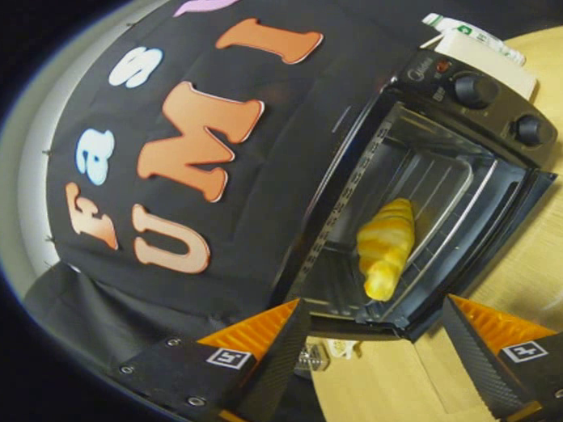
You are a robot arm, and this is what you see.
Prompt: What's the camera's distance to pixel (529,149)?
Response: ~13 centimeters

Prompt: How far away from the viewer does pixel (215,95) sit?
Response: ~67 centimeters

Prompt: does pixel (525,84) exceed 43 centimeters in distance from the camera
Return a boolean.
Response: False

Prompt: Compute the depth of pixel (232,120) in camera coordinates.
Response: ~69 centimeters

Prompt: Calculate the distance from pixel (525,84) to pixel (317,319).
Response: ~42 centimeters

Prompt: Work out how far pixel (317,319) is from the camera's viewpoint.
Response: ~28 centimeters

